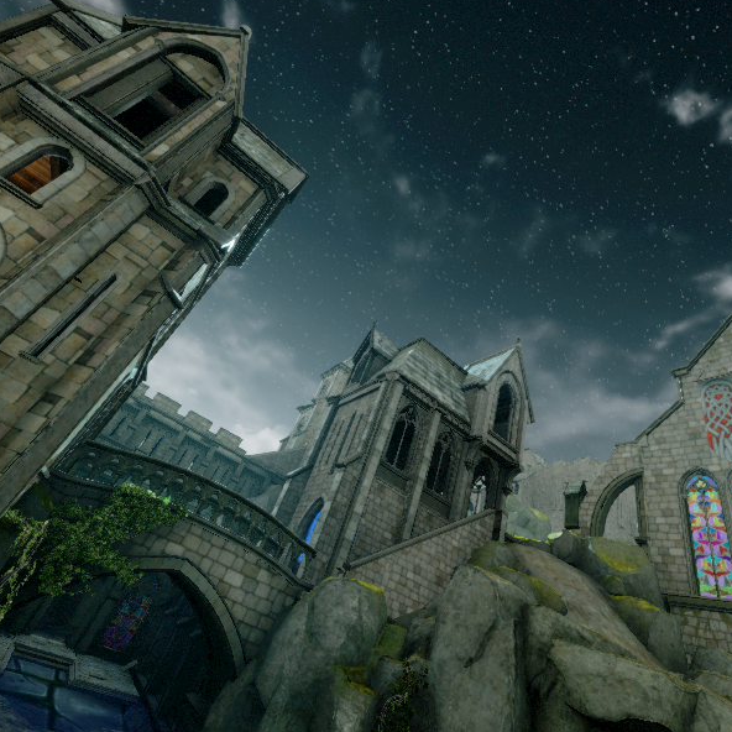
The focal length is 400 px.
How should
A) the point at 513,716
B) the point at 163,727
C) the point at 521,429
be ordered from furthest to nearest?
the point at 521,429 > the point at 163,727 > the point at 513,716

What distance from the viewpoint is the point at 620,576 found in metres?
19.8

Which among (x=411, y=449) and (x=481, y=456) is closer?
(x=411, y=449)

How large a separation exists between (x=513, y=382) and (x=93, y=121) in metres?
27.7

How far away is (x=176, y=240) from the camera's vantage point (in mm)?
12502

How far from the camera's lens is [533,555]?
2031 centimetres

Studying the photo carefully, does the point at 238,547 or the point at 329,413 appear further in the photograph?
the point at 329,413

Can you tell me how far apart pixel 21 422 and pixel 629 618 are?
76.4ft

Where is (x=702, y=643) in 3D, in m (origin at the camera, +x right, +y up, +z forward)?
(15.70, -12.90, 18.44)

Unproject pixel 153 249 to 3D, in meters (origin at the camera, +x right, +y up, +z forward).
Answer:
(-6.42, 3.55, 12.02)

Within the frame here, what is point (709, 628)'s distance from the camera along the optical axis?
60.9ft

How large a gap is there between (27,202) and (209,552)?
1135cm

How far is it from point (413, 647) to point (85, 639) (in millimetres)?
21620

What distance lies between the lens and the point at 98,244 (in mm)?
10625

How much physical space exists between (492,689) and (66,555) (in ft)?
39.5

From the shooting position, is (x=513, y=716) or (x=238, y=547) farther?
(x=238, y=547)

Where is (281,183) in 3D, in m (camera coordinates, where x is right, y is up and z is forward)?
(-3.60, 7.81, 16.83)

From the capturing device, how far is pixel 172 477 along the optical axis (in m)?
13.5

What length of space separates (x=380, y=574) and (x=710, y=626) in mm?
15923

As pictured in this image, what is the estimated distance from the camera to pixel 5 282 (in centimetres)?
917

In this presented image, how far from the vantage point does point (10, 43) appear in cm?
1284

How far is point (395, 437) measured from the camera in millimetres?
31240

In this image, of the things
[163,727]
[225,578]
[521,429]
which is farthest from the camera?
[521,429]
